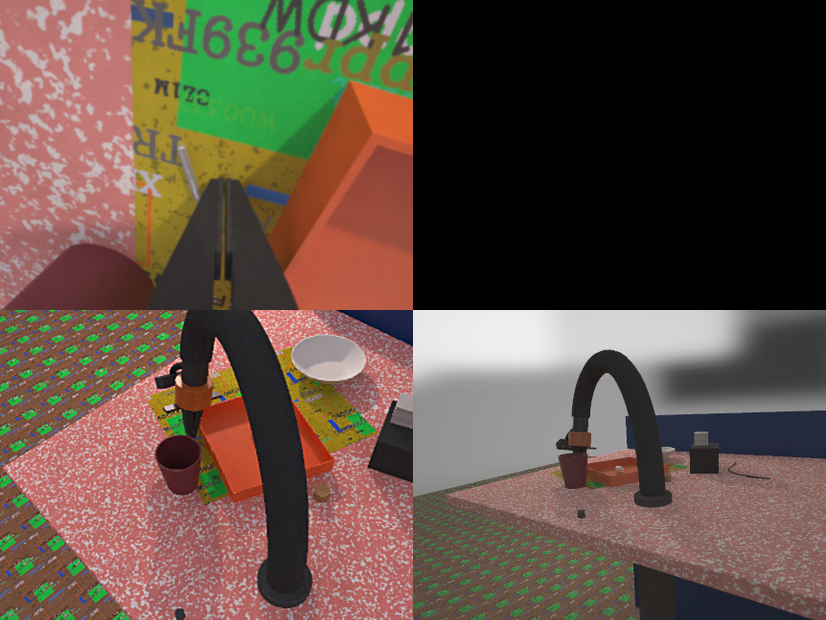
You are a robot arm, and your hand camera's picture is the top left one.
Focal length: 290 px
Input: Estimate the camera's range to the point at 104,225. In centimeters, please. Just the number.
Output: 15.3
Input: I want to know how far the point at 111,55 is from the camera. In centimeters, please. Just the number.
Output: 10.0
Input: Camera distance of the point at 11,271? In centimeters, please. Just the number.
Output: 20.6
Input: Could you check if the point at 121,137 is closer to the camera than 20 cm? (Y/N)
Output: Y.
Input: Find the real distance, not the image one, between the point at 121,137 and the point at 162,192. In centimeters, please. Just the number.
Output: 2.9
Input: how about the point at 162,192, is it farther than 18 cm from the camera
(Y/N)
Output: N.
